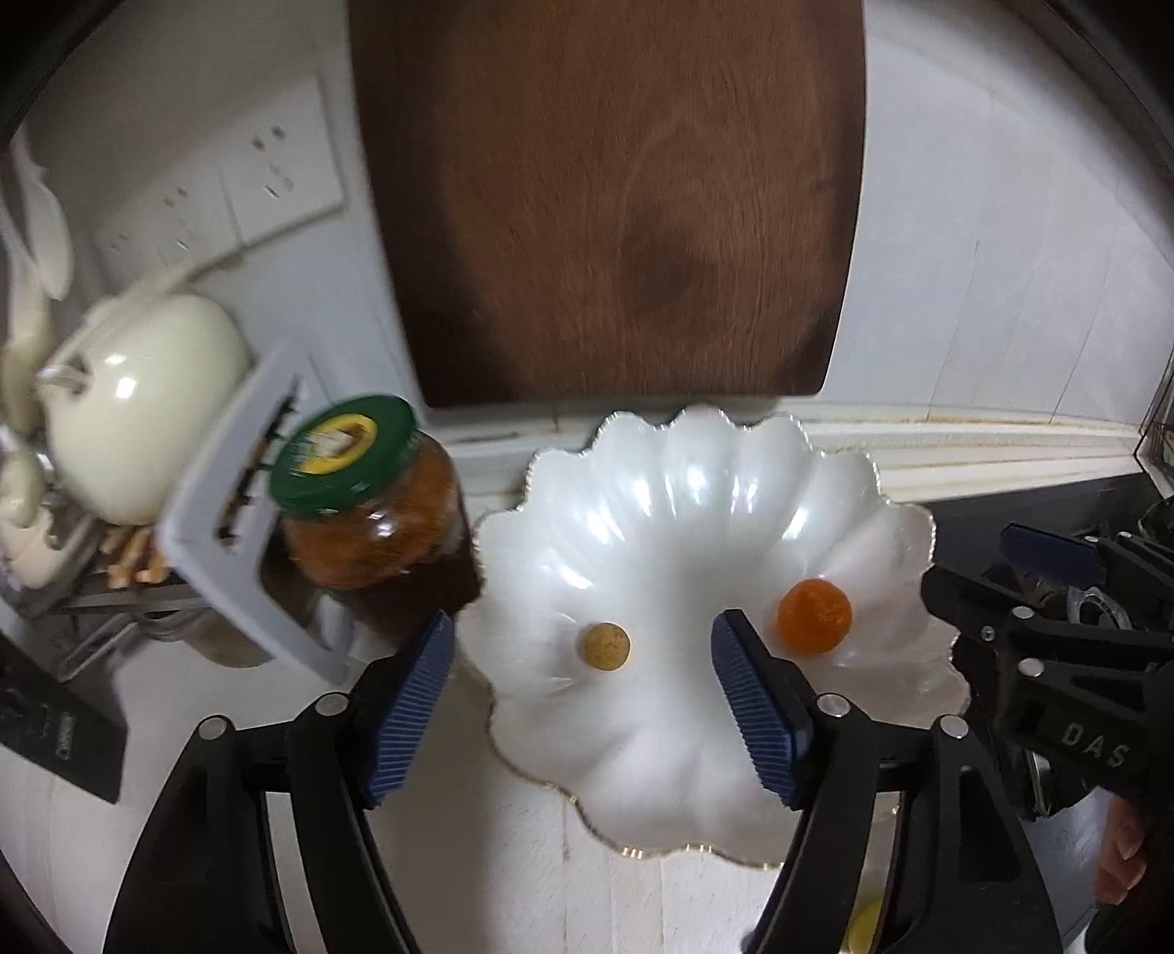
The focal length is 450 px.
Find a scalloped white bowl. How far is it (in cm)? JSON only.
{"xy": [650, 531], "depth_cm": 30.8}
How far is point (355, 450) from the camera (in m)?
0.19
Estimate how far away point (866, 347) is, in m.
0.28
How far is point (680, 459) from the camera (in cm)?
31.5
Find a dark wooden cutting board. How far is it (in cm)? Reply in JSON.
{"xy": [617, 197], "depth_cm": 19.1}
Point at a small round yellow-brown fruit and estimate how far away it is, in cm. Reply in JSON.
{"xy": [605, 643], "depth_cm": 23.9}
